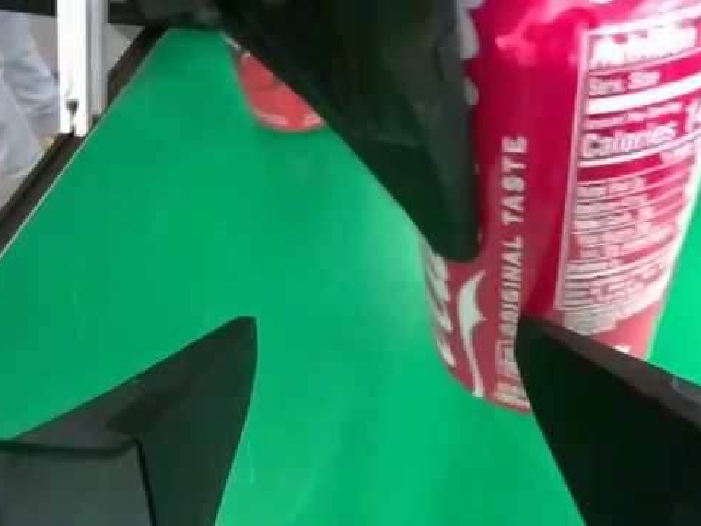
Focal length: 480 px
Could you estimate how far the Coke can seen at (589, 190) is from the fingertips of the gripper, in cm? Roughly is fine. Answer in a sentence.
Right now, the Coke can seen at (589, 190) is 5 centimeters from the gripper tips.
